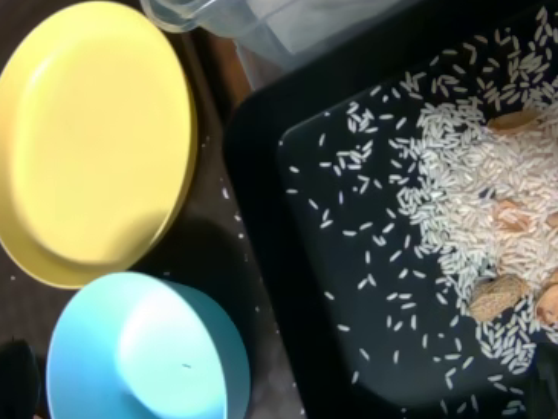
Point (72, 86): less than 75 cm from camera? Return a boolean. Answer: true
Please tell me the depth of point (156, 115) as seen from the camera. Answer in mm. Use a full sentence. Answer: Point (156, 115) appears at a camera distance of 303 mm.
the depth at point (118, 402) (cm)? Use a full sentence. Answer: Point (118, 402) lies at roughly 29.4 cm from the camera.
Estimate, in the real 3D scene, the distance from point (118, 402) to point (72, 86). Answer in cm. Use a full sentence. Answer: The real-world distance between point (118, 402) and point (72, 86) is approximately 20.9 cm.
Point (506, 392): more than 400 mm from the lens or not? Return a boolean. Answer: false
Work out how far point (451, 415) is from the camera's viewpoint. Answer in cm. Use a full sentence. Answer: In this image, the depth of point (451, 415) is roughly 22.7 cm.
